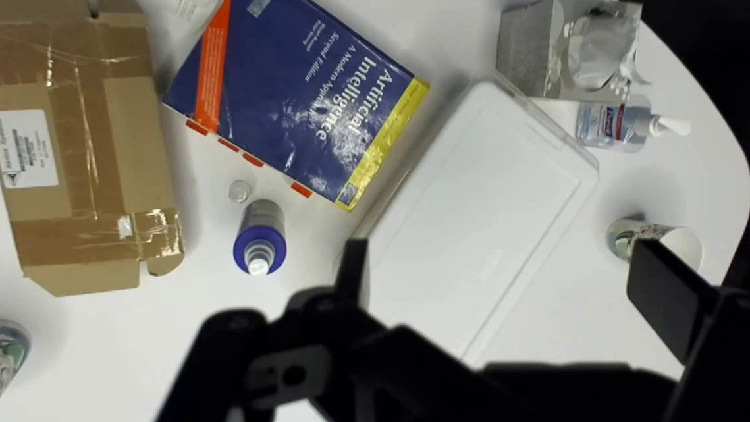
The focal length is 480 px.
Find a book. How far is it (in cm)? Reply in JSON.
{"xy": [290, 90], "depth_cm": 53.0}
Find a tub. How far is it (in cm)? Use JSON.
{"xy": [476, 214], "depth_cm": 55.7}
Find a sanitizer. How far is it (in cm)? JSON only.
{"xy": [617, 125], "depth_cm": 65.2}
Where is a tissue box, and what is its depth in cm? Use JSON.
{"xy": [525, 53], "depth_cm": 54.5}
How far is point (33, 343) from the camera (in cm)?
55.6
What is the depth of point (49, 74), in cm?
46.2
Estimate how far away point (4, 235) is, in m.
0.525
